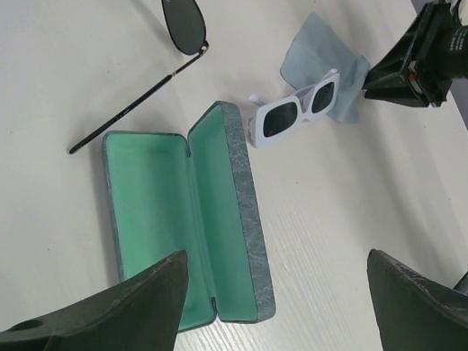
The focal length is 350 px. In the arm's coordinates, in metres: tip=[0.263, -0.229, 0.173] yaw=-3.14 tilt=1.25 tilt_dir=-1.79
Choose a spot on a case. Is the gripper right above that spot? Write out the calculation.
Case: pixel (182, 193)
Going straight down, the gripper lands at: (167, 290)
Gap right in the image ~ 0.004 m
Gap up in the image ~ 0.081 m
Image right, in the arm's axes = (cos(yaw), sin(yaw)) = (cos(-3.14), sin(-3.14)) = (-1.000, -0.002)
Image up, in the arm's axes = (-sin(yaw), cos(yaw)) = (0.002, -1.000)
Move = gap right * image right + gap up * image up = 0.004 * (-1.000, -0.002) + 0.081 * (0.002, -1.000) = (-0.004, -0.081) m
New position = tip + move = (0.263, -0.229) + (-0.004, -0.081) = (0.259, -0.310) m
Length of the move = sqrt((-0.004)**2 + (-0.081)**2) = 0.081 m
Lined up (within 0.02 m)? 0.081 >= 0.02, so no
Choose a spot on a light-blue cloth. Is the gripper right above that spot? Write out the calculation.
Light-blue cloth: pixel (318, 51)
Going straight down, the gripper lands at: (167, 290)
Gap right in the image ~ 0.160 m
Gap up in the image ~ 0.308 m
Image right, in the arm's axes = (cos(yaw), sin(yaw)) = (cos(-3.14), sin(-3.14)) = (-1.000, -0.002)
Image up, in the arm's axes = (-sin(yaw), cos(yaw)) = (0.002, -1.000)
Move = gap right * image right + gap up * image up = 0.160 * (-1.000, -0.002) + 0.308 * (0.002, -1.000) = (-0.159, -0.308) m
New position = tip + move = (0.263, -0.229) + (-0.159, -0.308) = (0.104, -0.537) m
Length of the move = sqrt((-0.159)**2 + (-0.308)**2) = 0.347 m
Lined up (within 0.02 m)? 0.347 >= 0.02, so no
